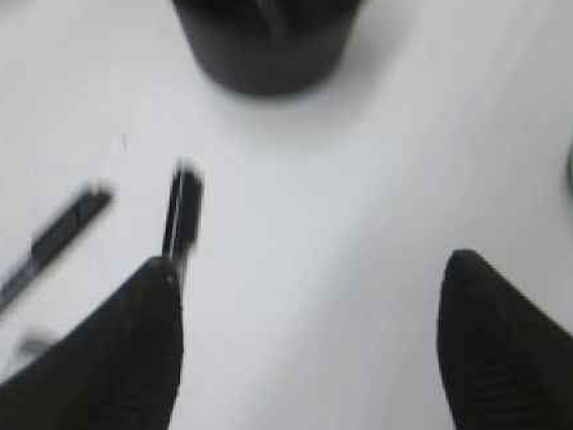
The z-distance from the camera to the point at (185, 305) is 0.300 meters.
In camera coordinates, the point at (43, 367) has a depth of 0.085 meters.
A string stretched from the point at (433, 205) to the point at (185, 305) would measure 0.125 meters.
